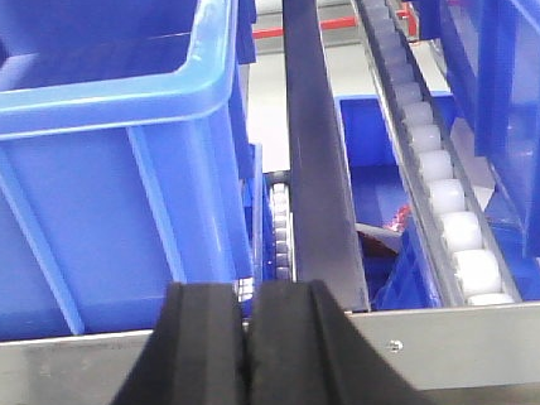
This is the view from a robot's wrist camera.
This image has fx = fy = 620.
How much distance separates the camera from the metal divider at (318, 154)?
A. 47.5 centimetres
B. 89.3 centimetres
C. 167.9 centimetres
A.
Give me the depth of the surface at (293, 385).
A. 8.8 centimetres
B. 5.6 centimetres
A.
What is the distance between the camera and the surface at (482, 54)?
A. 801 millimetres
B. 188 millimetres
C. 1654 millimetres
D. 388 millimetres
D.
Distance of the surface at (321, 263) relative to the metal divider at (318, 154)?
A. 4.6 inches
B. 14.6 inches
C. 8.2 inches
A.
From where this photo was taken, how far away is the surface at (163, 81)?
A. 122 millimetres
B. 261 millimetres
B.
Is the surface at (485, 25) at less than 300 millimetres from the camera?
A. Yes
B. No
B.
